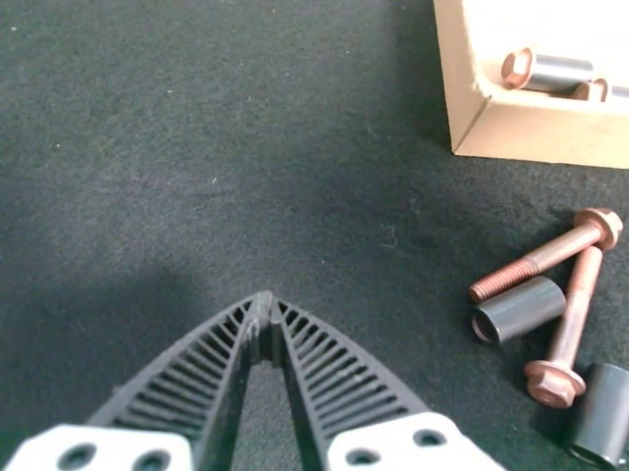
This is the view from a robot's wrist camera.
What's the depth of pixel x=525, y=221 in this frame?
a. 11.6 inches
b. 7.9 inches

b

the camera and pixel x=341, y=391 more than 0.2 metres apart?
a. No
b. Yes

a

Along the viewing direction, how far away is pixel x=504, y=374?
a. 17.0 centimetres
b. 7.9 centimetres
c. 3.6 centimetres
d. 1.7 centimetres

a

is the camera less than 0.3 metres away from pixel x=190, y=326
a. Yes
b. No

a

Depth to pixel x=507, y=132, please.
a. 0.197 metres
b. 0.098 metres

a

